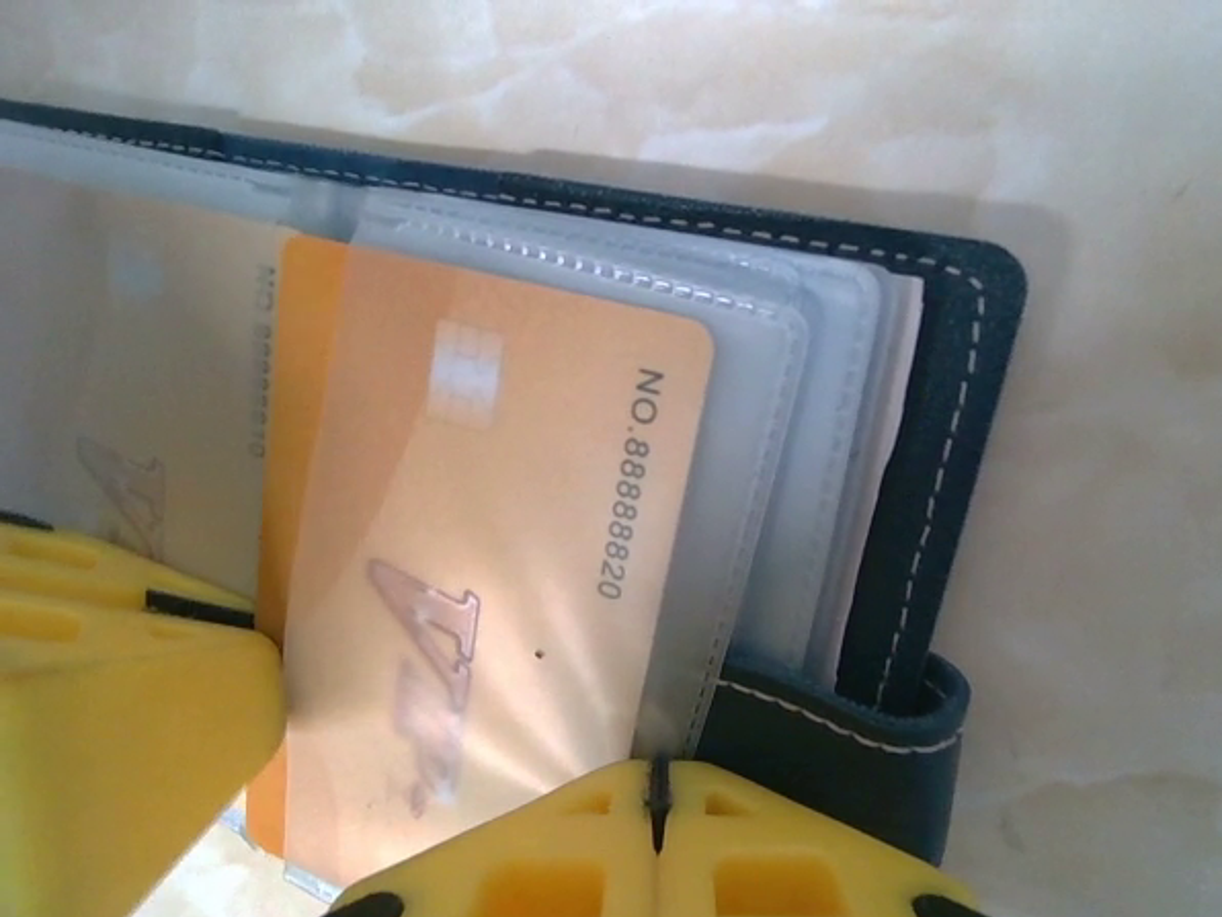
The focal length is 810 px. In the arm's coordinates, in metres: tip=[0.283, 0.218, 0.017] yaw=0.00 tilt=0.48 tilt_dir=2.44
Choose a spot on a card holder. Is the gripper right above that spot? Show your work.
Card holder: at (864, 749)
Going straight down, the gripper lands at: (687, 772)
Offset right in the picture ~ 0.023 m
Offset up in the picture ~ 0.013 m
Picture right, in the arm's axes = (cos(yaw), sin(yaw)) = (cos(0.00), sin(0.00)) = (1.000, 0.000)
Picture up, in the arm's axes = (-sin(yaw), cos(yaw)) = (0.000, 1.000)
Move = offset right * picture right + offset up * picture up = 0.023 * (1.000, 0.000) + 0.013 * (0.000, 1.000) = (0.023, 0.013) m
New position = tip + move = (0.283, 0.218) + (0.023, 0.013) = (0.306, 0.231) m
Distance to move = sqrt(0.023**2 + 0.013**2) = 0.026 m
Lined up (within 0.02 m)? 0.026 >= 0.02, so no
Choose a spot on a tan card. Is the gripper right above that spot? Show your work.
Tan card: at (507, 435)
Going straight down, the gripper lands at: (687, 772)
Offset right in the picture ~ -0.016 m
Offset up in the picture ~ 0.043 m
Picture right, in the arm's axes = (cos(yaw), sin(yaw)) = (cos(0.00), sin(0.00)) = (1.000, 0.000)
Picture up, in the arm's axes = (-sin(yaw), cos(yaw)) = (0.000, 1.000)
Move = offset right * picture right + offset up * picture up = -0.016 * (1.000, 0.000) + 0.043 * (0.000, 1.000) = (-0.016, 0.043) m
New position = tip + move = (0.283, 0.218) + (-0.016, 0.043) = (0.267, 0.261) m
Distance to move = sqrt((-0.016)**2 + 0.043**2) = 0.046 m
Lined up (within 0.02 m)? 0.046 >= 0.02, so no
